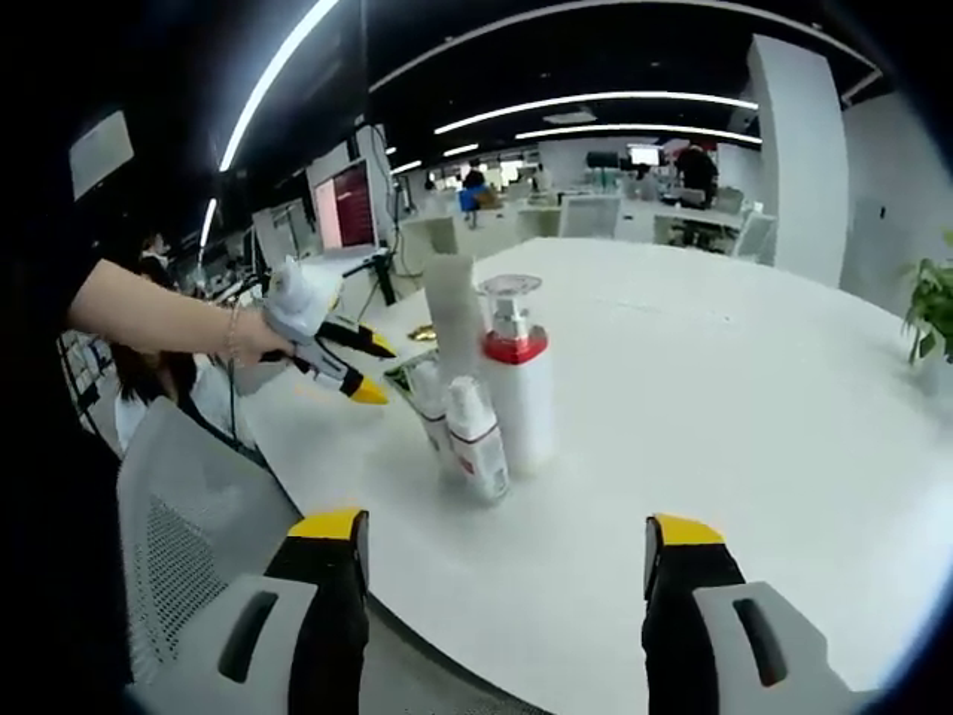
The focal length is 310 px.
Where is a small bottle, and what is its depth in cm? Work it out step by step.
Location: (471, 417)
Edges: (451, 444), (499, 434)
Apparent size = √((499 - 451)² + (444 - 434)²) = 49 px
Physical size ≈ 3.4 cm
Distance from the camera = focal length × physical size / apparent size = 310 × 3.4 / 49 = 21.5 cm
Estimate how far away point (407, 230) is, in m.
3.466
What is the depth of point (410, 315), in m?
0.648
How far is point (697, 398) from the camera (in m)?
0.310
